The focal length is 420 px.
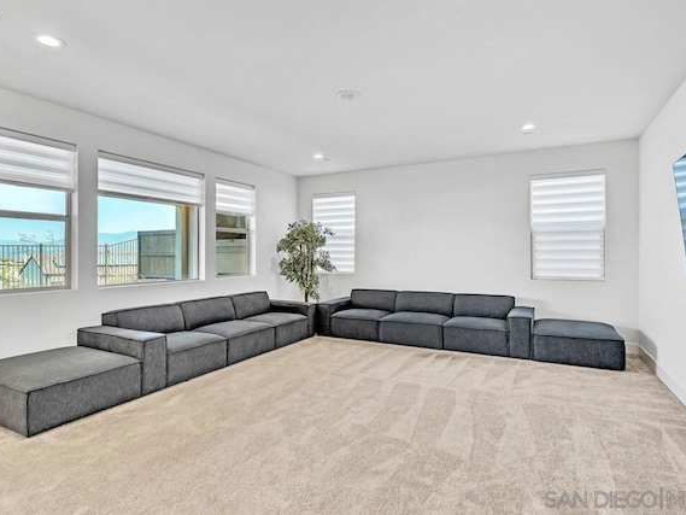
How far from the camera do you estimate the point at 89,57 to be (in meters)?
2.94

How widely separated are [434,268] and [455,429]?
3.69 metres

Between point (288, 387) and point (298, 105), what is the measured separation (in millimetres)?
2630

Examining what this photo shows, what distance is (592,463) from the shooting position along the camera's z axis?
2468 mm

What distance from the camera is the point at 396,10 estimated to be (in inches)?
95.1

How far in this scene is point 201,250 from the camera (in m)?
5.50

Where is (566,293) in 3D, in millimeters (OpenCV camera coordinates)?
(2896, 471, 5519)

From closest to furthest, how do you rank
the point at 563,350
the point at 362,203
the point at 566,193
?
the point at 563,350 < the point at 566,193 < the point at 362,203

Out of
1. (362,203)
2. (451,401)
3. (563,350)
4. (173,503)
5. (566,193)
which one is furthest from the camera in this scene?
(362,203)

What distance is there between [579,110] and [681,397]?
2693mm

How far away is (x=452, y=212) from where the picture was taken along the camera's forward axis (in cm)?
625

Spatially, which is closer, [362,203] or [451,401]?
[451,401]

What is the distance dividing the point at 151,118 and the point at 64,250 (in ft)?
5.18

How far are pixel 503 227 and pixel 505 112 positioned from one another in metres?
2.09

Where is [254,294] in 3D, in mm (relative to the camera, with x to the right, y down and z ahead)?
(-1263, 534, 5924)

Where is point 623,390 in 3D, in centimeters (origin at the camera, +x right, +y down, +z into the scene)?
(249, 118, 378)

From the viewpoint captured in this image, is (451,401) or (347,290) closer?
(451,401)

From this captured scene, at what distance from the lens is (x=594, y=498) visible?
2124 millimetres

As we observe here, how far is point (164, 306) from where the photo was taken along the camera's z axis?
4608 millimetres

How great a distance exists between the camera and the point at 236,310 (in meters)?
5.51

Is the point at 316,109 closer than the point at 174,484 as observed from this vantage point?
No

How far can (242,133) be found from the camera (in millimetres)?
4817

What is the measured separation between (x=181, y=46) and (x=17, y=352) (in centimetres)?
295
